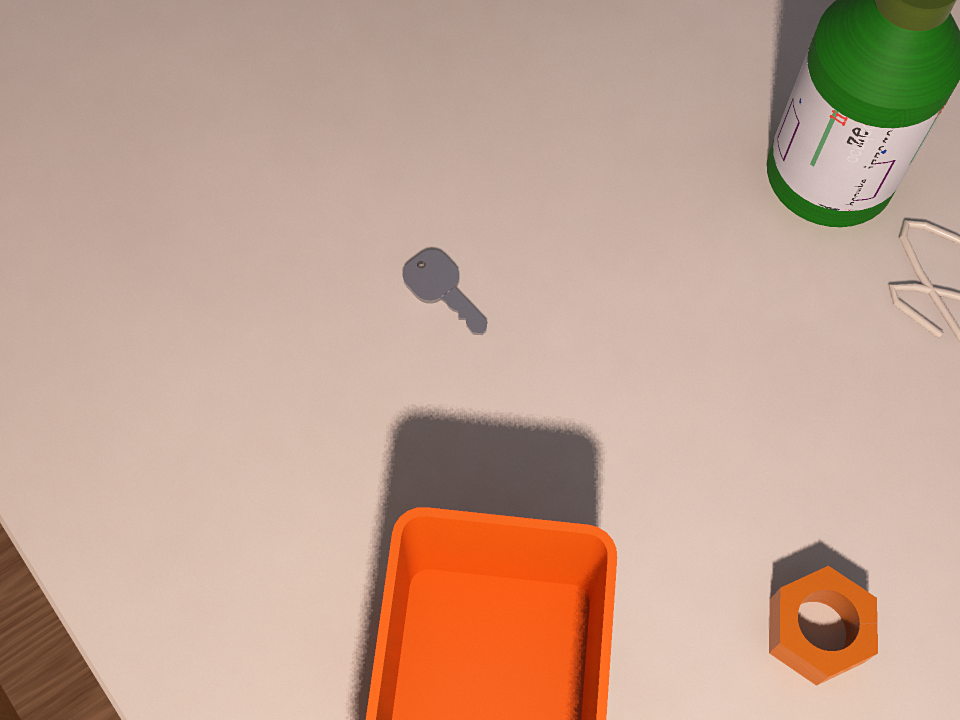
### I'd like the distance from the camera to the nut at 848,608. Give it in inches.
20.5 inches.

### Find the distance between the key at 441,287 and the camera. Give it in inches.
23.2 inches.

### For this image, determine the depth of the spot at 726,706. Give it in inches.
20.4 inches.

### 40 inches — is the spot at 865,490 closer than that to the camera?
Yes.

